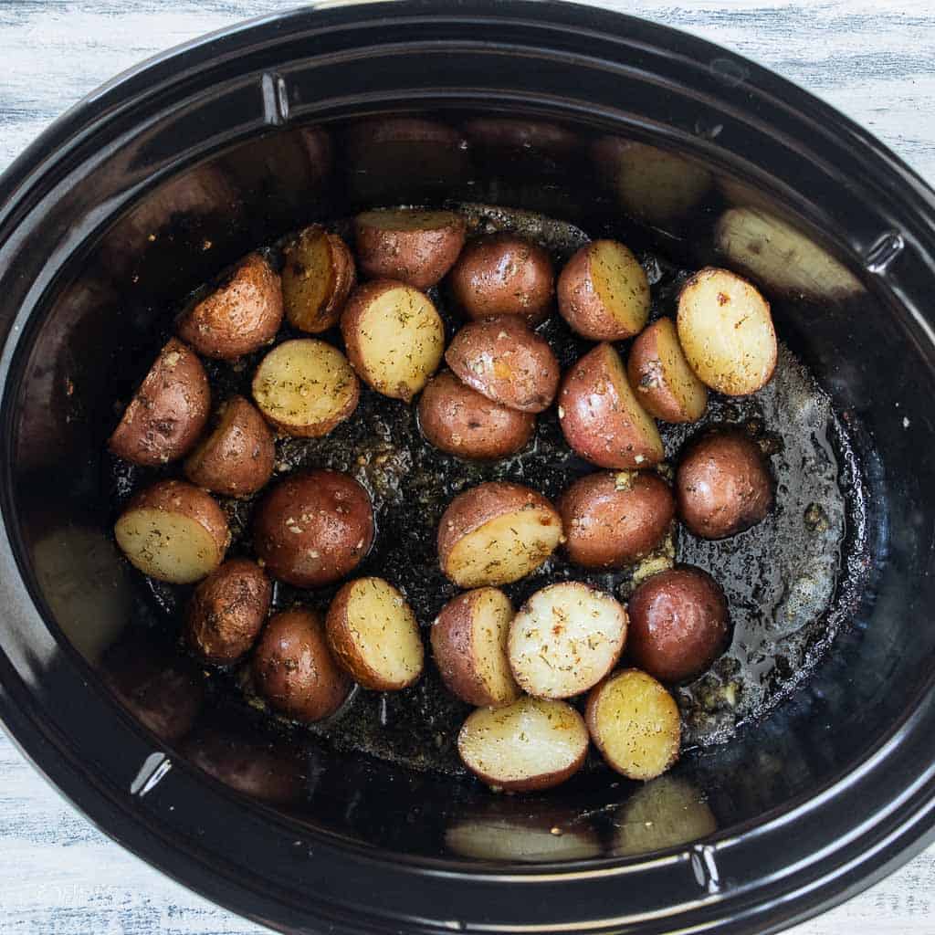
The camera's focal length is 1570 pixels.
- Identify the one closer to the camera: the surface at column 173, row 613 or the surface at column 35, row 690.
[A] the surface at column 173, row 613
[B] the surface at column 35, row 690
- B
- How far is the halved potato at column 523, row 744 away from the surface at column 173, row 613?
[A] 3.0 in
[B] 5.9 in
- B
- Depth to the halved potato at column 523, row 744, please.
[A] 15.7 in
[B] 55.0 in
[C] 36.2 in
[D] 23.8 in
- D
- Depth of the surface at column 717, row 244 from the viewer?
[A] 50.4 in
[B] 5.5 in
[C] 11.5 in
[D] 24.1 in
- D
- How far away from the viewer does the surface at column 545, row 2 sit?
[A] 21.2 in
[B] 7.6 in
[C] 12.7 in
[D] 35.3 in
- A
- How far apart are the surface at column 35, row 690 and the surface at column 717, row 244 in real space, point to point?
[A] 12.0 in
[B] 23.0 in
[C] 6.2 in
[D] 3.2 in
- A
